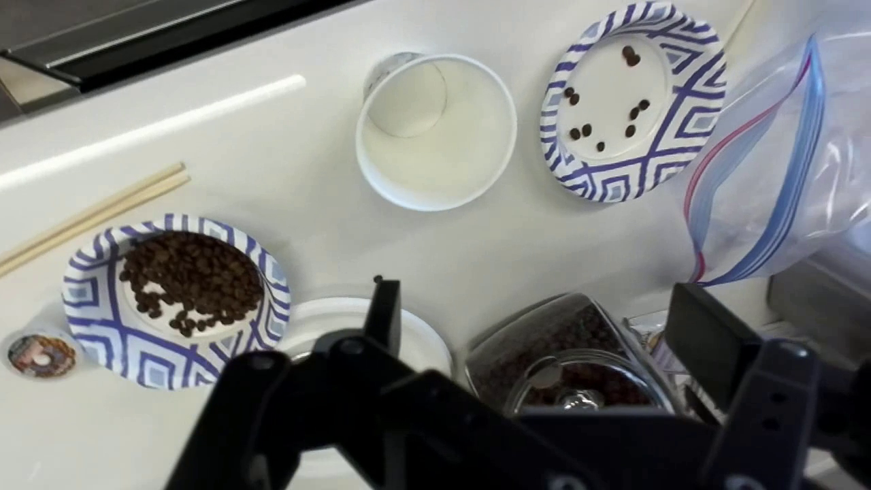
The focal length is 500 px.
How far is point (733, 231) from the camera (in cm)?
41.3
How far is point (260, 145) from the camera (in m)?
0.364
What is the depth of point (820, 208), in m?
0.383
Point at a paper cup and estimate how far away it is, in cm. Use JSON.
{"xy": [443, 157], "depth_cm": 39.8}
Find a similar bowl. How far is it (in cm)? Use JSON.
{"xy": [686, 128], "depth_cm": 40.6}
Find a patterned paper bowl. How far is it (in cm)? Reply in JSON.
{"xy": [147, 354], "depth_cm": 38.7}
